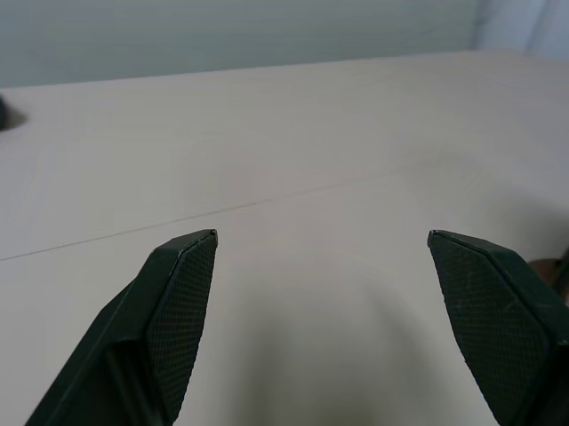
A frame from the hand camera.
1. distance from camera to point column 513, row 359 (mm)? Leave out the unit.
64
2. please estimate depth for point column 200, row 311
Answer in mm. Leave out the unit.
84
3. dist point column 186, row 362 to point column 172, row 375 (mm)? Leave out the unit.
7
